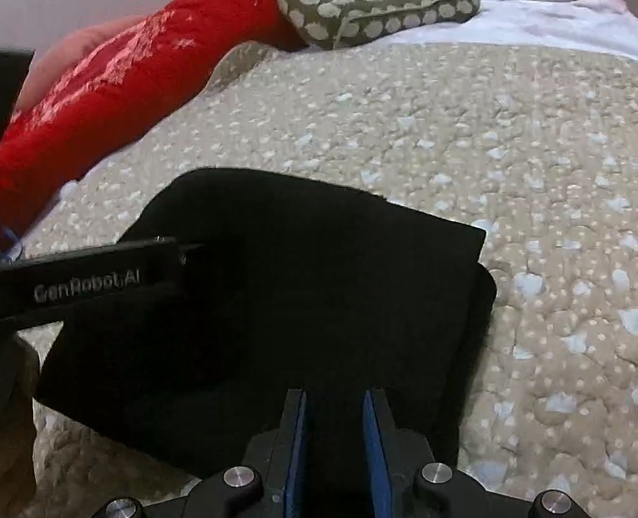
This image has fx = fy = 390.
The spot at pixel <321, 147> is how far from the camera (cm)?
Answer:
Around 32.6 cm
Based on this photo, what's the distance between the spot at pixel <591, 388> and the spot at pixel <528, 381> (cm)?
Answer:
Around 2.8 cm
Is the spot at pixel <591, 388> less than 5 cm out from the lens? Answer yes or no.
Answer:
No
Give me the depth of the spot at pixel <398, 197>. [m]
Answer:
Around 0.246 m
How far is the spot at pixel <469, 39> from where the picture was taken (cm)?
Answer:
Around 53.2 cm
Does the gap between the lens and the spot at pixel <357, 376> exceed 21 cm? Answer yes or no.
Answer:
No
